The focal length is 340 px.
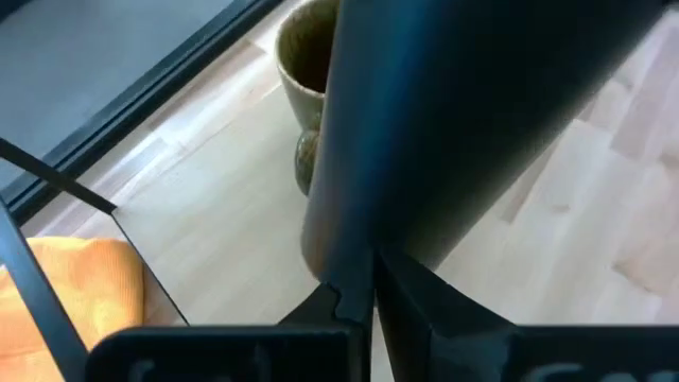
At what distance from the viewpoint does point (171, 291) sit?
27.7cm

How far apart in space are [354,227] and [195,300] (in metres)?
0.21

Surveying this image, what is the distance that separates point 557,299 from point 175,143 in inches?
16.49

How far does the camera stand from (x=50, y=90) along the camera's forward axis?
1651mm

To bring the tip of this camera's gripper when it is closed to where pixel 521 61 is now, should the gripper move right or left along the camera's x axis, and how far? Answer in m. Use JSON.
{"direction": "right", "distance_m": 0.027}

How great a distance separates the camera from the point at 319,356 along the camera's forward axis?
0.116 feet

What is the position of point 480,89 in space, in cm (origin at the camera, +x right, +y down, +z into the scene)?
(3.1, -2.3, 7.7)

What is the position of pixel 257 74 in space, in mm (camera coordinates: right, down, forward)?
(-108, -151, 433)

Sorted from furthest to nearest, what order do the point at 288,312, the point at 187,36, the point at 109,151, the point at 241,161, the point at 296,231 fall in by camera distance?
the point at 187,36 > the point at 109,151 > the point at 241,161 > the point at 296,231 > the point at 288,312

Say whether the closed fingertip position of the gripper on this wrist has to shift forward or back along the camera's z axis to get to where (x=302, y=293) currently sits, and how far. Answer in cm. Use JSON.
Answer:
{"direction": "forward", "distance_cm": 15.9}

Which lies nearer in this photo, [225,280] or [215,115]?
[225,280]

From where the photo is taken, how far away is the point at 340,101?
0.322 ft

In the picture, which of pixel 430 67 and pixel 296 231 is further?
pixel 296 231

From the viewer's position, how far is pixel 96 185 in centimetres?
37.2

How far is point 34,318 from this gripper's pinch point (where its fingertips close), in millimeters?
142

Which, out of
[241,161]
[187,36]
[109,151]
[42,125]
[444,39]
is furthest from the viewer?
[42,125]

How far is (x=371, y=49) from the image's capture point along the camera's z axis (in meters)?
0.08

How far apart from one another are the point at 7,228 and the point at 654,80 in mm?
585

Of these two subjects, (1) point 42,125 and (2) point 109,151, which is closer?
(2) point 109,151

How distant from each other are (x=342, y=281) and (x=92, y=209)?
0.39m

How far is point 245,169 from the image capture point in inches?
12.68

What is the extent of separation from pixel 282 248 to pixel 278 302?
0.143ft

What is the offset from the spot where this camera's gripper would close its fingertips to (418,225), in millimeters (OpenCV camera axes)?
(15, -9, 2)

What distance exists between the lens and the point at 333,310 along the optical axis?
0.205ft

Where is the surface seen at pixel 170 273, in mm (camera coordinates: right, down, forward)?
(-143, 65, 283)

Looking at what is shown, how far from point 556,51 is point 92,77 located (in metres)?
2.13

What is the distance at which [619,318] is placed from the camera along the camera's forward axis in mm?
288
